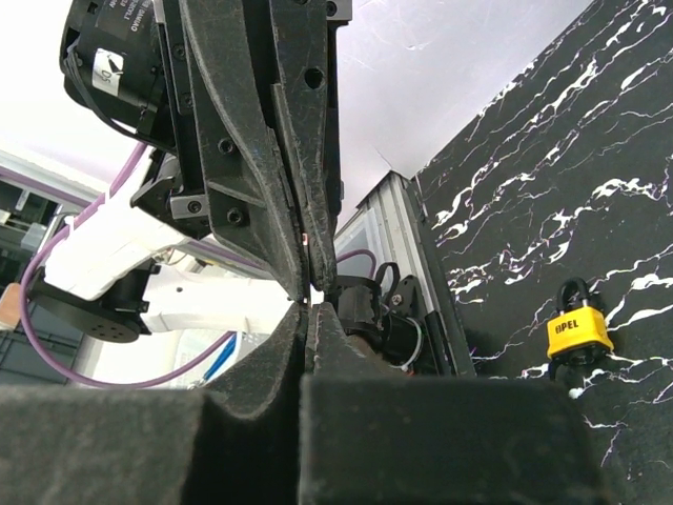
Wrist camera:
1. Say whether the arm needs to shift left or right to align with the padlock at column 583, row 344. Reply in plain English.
Pretty sure it's right.
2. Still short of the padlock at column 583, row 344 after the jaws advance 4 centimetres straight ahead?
Yes.
